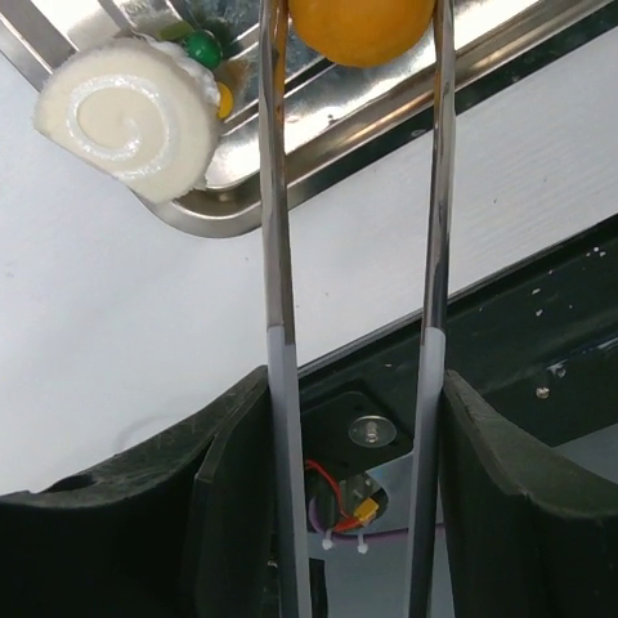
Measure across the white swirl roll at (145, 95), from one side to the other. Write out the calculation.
Real span ~ 4.9 cm
Edges: (100, 169), (171, 55)
Span in pixels = sqrt((171 - 100)**2 + (169 - 55)**2) = 134 px
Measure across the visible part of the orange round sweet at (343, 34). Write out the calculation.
Real span ~ 3.9 cm
Edges: (298, 34), (422, 34)
Span in pixels = 422 - 298 = 124 px
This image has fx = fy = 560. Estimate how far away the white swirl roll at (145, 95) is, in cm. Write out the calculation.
Distance = focal length * real span / span in pixels = 560 * 4.9 / 134 = 20.5 cm
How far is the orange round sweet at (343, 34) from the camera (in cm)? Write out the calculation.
Distance = focal length * real span / span in pixels = 560 * 3.9 / 124 = 17.6 cm
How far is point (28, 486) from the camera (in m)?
0.41
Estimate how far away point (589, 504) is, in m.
0.07
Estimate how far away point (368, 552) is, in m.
0.45
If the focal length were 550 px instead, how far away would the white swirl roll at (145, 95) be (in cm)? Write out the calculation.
Distance = focal length * real span / span in pixels = 550 * 4.9 / 134 = 20.1 cm
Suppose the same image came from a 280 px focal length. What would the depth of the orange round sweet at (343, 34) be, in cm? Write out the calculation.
Distance = focal length * real span / span in pixels = 280 * 3.9 / 124 = 8.8 cm
